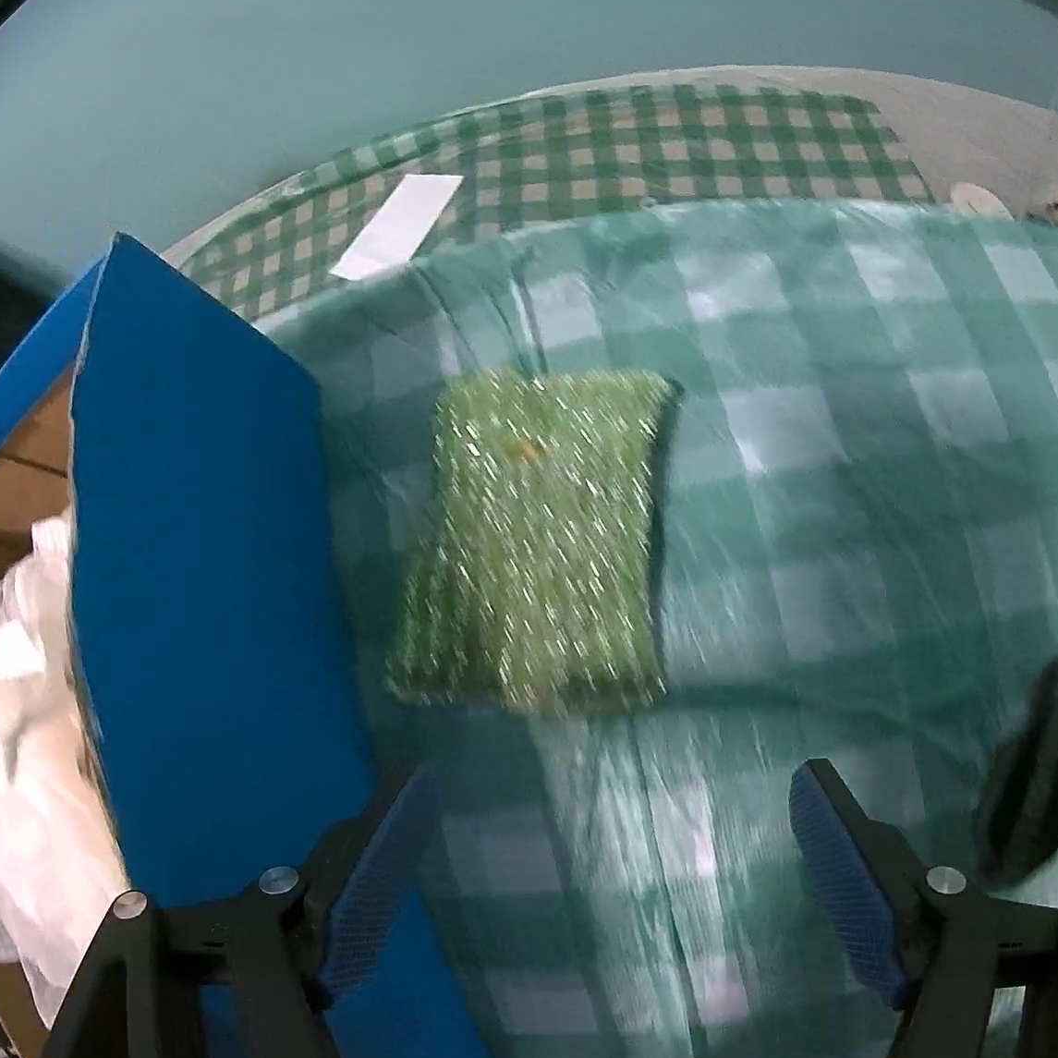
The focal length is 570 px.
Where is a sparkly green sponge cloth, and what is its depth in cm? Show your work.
Position in the image: (536, 540)
Endpoints: (523, 715), (542, 375)
Apparent size = √((542 − 523)² + (715 − 375)²) = 341 px
Physical size ≈ 10.7 cm
Depth = focal length × physical size ÷ apparent size = 570 × 10.7 ÷ 341 = 17.9 cm
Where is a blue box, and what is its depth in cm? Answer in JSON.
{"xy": [198, 544], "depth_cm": 11.1}
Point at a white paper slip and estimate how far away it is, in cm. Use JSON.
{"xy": [395, 226], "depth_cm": 56.9}
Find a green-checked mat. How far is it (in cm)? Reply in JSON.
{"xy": [661, 166], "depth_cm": 53.8}
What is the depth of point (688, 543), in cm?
17.0
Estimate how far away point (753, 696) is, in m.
0.165
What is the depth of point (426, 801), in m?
0.103
